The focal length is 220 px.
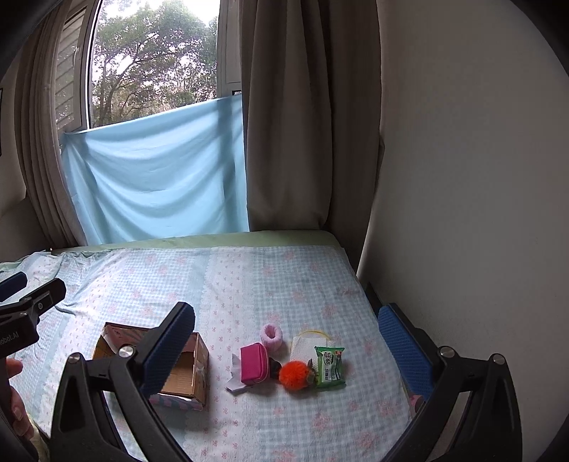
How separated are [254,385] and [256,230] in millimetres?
734

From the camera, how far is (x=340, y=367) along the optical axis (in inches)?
17.75

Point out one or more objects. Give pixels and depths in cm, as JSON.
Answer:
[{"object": "white tissue", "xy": [237, 385], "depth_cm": 43.8}, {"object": "white face mask", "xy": [302, 350], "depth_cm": 50.8}, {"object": "orange pom-pom", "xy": [294, 375], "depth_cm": 42.0}, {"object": "pink fluffy scrunchie", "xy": [271, 334], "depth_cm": 53.9}, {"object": "magenta pouch", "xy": [254, 363], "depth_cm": 45.0}, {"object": "green wipes packet", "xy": [330, 366], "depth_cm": 44.4}]

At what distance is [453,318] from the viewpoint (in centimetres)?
44.0

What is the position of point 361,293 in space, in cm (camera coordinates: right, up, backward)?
(25.6, -16.6, -68.7)

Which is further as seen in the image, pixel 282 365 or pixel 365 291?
pixel 365 291

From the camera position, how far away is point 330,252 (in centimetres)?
85.9

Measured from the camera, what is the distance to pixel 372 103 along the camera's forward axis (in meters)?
0.677

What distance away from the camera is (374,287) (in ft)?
3.026

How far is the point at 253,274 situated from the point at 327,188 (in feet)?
1.571

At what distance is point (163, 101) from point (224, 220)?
0.771 metres

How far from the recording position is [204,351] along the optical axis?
1.562 ft

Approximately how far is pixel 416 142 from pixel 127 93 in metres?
1.377

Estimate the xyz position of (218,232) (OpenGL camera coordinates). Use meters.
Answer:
(-0.388, 0.066, -1.237)

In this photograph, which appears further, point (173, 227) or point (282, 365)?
point (173, 227)

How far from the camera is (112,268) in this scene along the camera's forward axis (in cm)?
75.7

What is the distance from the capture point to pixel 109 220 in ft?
3.490

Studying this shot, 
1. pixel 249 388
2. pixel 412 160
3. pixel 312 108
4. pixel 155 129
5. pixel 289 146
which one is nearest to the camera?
pixel 249 388
